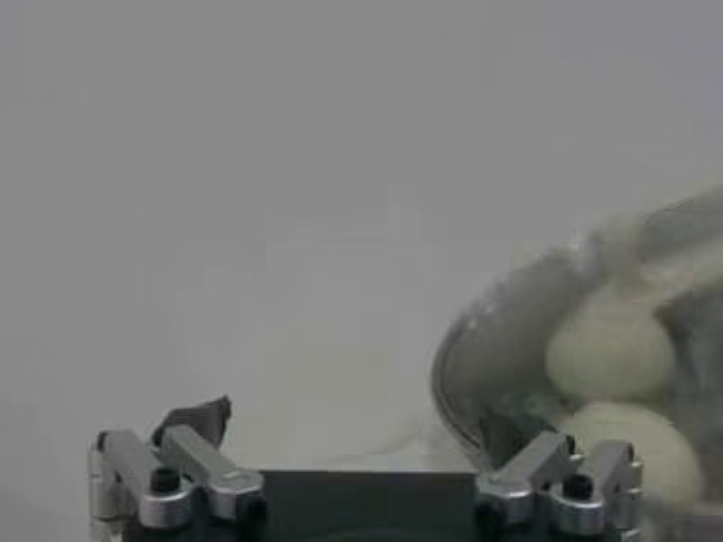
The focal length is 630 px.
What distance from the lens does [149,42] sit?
558 mm

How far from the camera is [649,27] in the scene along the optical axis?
0.620 metres

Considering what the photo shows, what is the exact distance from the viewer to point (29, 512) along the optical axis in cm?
64.0

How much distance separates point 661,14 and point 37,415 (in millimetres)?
739

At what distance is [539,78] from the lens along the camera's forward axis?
615 mm

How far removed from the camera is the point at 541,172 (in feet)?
2.092

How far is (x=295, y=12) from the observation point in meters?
0.568

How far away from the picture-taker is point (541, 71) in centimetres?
61.3

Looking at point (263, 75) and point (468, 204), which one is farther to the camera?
point (468, 204)

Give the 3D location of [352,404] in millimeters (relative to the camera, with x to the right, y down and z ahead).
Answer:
(-10, 140, 664)

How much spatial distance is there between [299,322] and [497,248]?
216 mm

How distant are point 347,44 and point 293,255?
20.8 centimetres

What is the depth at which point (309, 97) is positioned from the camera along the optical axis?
58.9 cm

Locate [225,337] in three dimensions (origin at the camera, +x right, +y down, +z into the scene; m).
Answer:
(-0.139, 0.067, 0.631)

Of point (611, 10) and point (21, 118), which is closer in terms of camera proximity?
point (21, 118)

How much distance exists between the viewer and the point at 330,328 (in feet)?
2.112

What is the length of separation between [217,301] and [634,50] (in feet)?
1.579

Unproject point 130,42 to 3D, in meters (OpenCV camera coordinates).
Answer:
(-0.211, -0.208, 0.555)

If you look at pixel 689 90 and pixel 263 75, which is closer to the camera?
pixel 263 75

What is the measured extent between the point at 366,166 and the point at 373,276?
4.38 inches

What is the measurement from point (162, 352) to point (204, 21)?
322 mm
